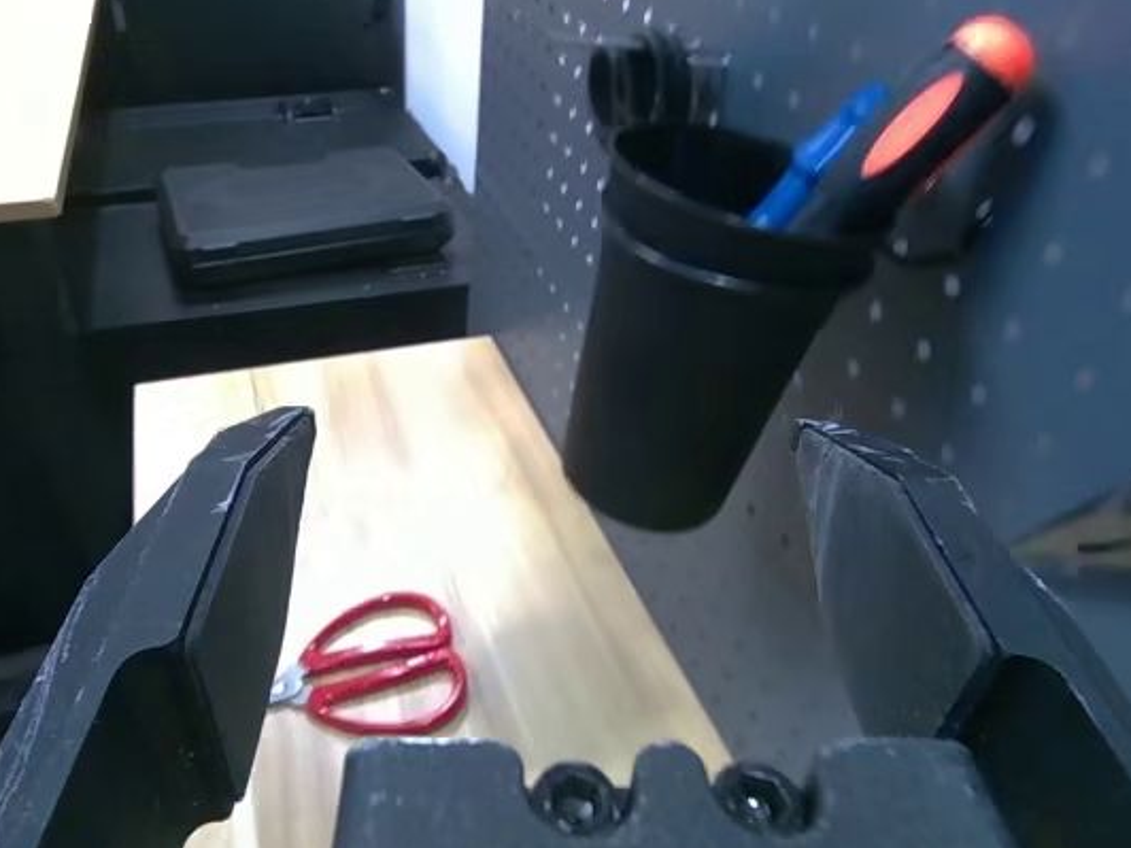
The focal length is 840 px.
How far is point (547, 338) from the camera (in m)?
0.610
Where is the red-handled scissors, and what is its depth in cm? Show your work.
Location: (411, 657)
Opposite edges: (296, 663), (462, 663)
Size in pixels = 462 - 296 = 166 px
Physical size ≈ 9.1 cm
Distance from the camera = focal length * physical size / size in pixels = 840 * 9.1 / 166 = 46.0 cm
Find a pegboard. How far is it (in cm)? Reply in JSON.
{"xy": [1006, 364], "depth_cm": 24.4}
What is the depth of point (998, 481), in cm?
25.4
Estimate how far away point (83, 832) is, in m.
0.069
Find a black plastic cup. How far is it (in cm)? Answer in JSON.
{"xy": [709, 307], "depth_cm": 22.6}
